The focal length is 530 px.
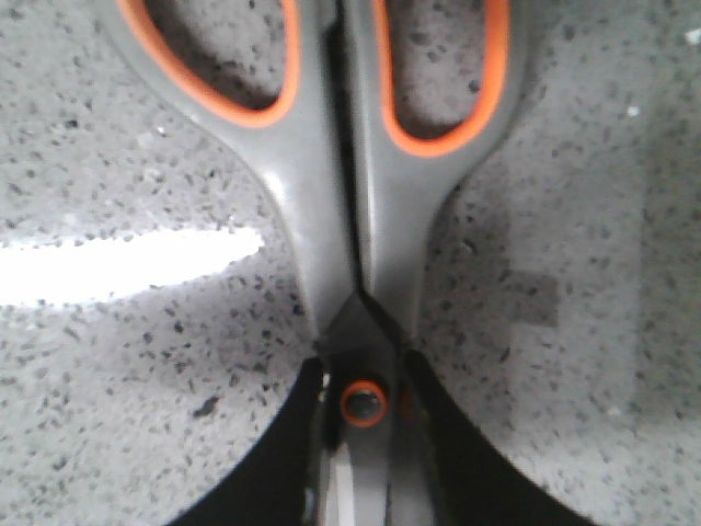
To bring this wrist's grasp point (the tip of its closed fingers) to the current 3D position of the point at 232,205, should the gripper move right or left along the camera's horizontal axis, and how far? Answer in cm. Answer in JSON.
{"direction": "left", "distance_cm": 2.8}

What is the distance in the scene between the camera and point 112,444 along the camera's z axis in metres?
0.132

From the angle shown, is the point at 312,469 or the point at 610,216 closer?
the point at 312,469

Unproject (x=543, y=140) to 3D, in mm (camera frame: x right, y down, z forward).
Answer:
(41, -24, 117)

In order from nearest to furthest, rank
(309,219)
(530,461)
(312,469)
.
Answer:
1. (312,469)
2. (309,219)
3. (530,461)

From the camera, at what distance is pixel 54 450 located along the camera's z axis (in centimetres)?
13.1

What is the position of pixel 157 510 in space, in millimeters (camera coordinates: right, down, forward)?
(-50, 65, 136)

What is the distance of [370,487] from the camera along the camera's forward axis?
0.373ft

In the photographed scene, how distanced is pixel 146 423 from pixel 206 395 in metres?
0.016

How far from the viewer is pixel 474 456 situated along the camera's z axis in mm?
75

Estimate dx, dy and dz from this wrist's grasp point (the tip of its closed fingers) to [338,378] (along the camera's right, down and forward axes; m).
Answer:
(-0.004, -0.006, -0.007)

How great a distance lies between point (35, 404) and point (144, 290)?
0.130 feet

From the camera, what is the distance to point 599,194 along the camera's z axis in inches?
4.75

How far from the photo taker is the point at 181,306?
0.124m

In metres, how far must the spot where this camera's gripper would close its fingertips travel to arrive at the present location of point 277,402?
0.024

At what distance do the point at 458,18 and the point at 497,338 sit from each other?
7.2cm

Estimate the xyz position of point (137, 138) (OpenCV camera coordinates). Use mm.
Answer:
(-46, -24, 115)

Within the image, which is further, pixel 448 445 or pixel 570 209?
pixel 570 209

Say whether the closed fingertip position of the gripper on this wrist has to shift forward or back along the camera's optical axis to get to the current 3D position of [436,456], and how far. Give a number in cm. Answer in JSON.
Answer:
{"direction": "back", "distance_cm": 4.1}

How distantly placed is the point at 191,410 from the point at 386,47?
0.094 m

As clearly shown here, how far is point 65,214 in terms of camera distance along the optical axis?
0.388 feet

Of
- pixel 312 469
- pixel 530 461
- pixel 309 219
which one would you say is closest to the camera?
pixel 312 469

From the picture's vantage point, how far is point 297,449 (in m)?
0.080

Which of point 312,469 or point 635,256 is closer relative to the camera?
point 312,469

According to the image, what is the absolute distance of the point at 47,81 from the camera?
0.367 ft

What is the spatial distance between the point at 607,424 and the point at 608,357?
0.058 ft

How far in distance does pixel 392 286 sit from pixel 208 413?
5.6 cm
